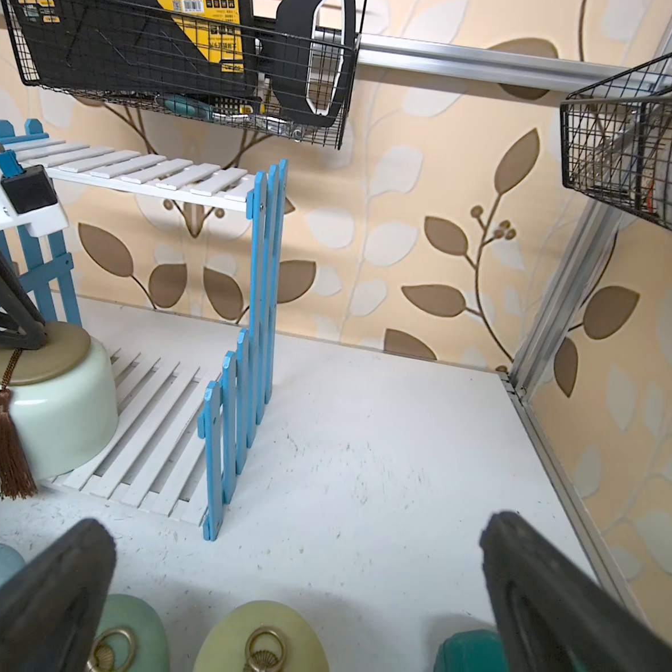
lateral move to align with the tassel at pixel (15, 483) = 256 mm left.
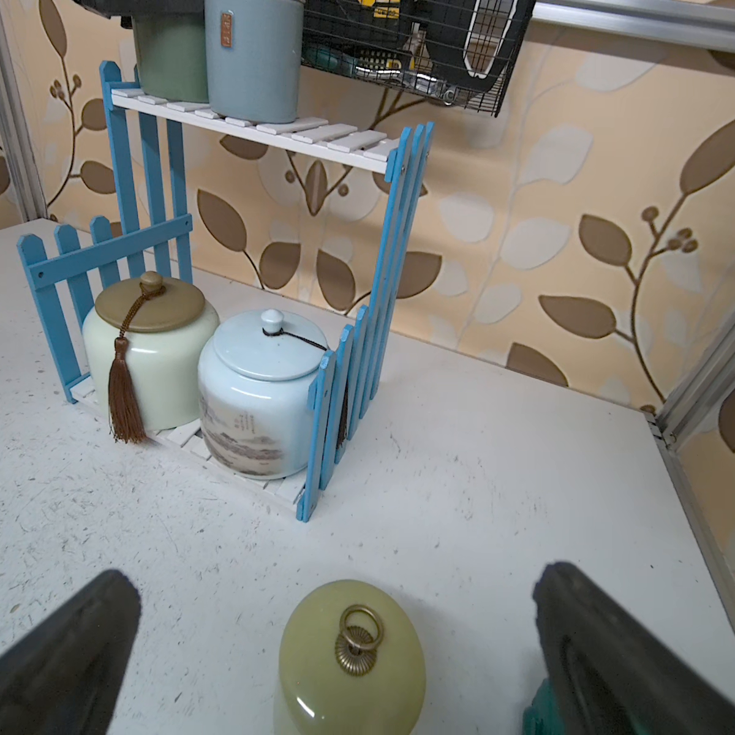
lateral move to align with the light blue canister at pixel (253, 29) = 62 mm left.
